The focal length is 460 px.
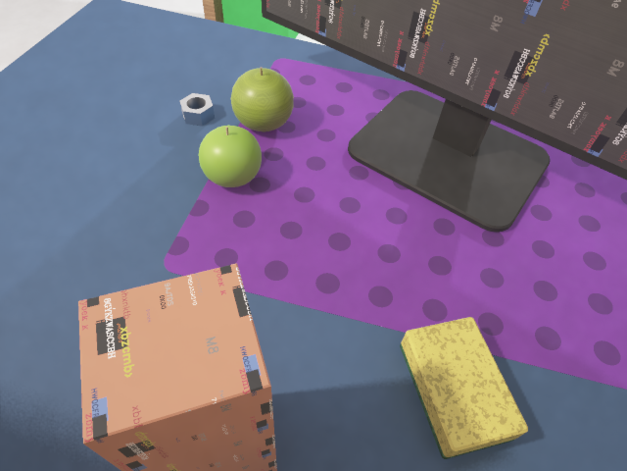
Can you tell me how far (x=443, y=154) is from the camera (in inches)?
22.83

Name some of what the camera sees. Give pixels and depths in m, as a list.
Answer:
- nut (194,114): 0.592 m
- sponge (460,388): 0.380 m
- box (176,377): 0.198 m
- monitor (481,78): 0.495 m

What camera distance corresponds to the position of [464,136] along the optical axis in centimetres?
56.6

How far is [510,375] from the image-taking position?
0.421 metres

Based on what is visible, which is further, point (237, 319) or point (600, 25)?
point (600, 25)

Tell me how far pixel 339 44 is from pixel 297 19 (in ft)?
0.221

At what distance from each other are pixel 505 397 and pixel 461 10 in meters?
0.367

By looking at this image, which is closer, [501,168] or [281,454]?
[281,454]

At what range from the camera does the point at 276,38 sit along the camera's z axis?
2.431ft

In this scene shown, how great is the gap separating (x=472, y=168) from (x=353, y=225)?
0.571ft

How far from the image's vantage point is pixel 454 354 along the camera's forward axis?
1.304 ft

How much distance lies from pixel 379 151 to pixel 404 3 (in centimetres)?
16.6

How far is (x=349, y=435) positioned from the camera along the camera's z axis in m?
0.383

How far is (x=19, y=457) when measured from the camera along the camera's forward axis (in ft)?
1.186

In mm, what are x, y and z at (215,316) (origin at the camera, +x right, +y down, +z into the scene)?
(-46, 38, 216)

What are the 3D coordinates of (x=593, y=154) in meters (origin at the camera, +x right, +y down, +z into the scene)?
(0.287, -0.083, 0.474)

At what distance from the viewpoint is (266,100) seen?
549 mm

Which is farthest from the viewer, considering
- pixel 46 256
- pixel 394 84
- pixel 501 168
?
pixel 394 84
